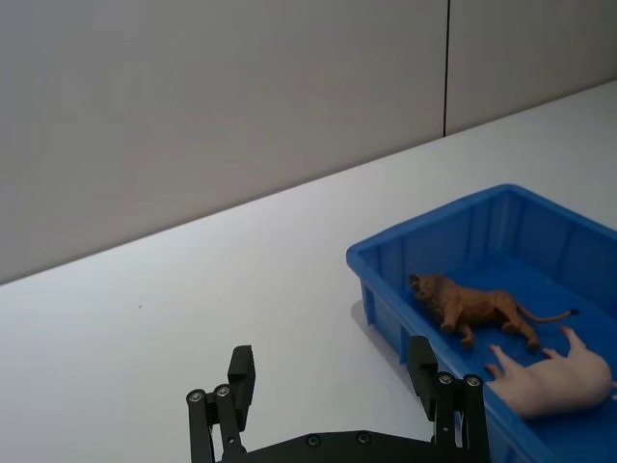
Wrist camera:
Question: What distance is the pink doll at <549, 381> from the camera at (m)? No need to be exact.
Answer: 0.23

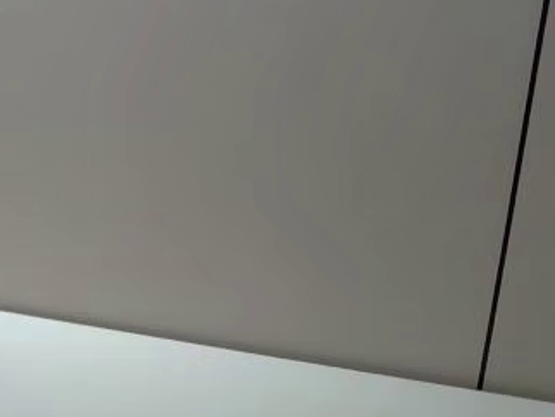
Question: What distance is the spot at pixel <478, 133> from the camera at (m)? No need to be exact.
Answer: 0.50

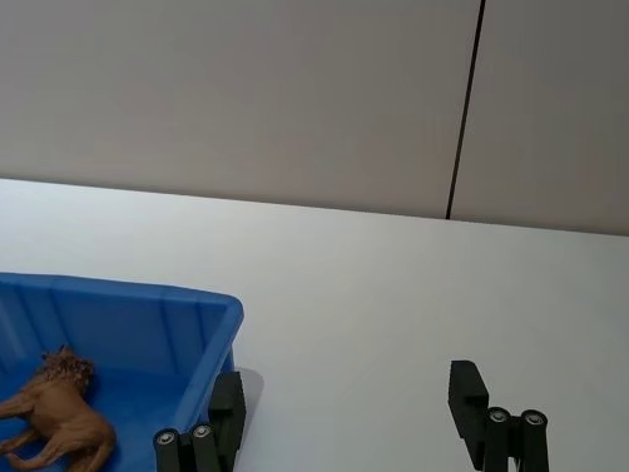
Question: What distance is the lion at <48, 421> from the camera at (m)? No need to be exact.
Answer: 0.28

